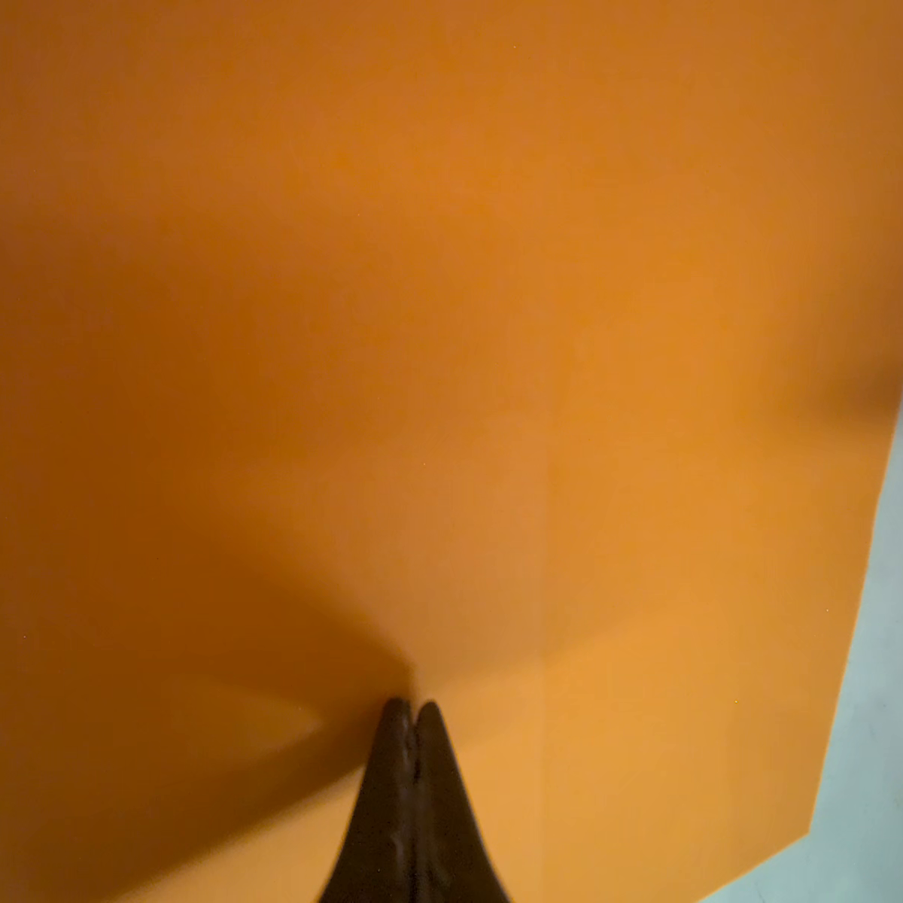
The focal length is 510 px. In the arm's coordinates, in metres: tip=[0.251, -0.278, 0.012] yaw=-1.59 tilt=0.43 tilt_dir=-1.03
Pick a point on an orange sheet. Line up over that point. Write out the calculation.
Orange sheet: at (308, 349)
Going straight down, the gripper lands at: (400, 722)
Gap right in the image ~ -0.014 m
Gap up in the image ~ 0.067 m
Image right, in the arm's axes = (cos(yaw), sin(yaw)) = (cos(-1.59), sin(-1.59)) = (-0.019, -1.000)
Image up, in the arm's axes = (-sin(yaw), cos(yaw)) = (1.000, -0.019)
Move = gap right * image right + gap up * image up = -0.014 * (-0.019, -1.000) + 0.067 * (1.000, -0.019) = (0.067, 0.013) m
Target = tip + move = (0.251, -0.278) + (0.067, 0.013) = (0.318, -0.265) m
Length of the move = sqrt(0.067**2 + 0.013**2) = 0.068 m
Lined up before the move (within 0.02 m)? 0.068 >= 0.02, so no
